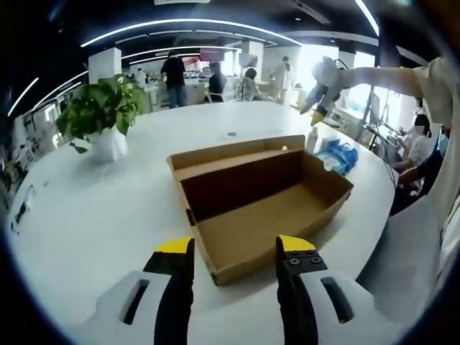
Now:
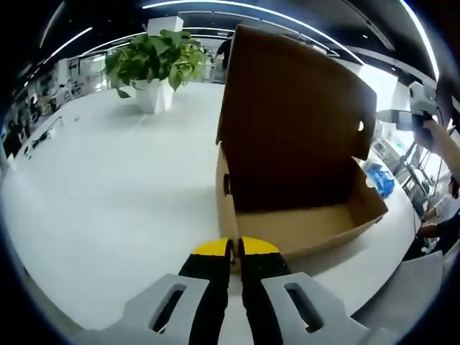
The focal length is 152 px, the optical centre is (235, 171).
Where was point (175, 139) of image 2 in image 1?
[139, 182]
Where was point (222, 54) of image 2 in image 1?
[164, 74]
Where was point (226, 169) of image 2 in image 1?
[186, 204]
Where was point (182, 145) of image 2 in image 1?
[146, 186]
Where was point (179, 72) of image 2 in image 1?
[124, 117]
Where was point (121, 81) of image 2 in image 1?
[75, 137]
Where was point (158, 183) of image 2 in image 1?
[138, 229]
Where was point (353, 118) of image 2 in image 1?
moved
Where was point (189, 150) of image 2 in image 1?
[154, 189]
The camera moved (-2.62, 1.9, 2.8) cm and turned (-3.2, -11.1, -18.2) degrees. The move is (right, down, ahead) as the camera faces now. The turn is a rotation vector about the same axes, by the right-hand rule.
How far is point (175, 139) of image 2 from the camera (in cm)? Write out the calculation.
In image 1: (139, 182)
Lens distortion: too large to triangulate
Depth ≈ 34.8 cm
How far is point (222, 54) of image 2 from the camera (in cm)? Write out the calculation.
In image 1: (164, 74)
Lens distortion: too large to triangulate
Depth ≈ 212.2 cm
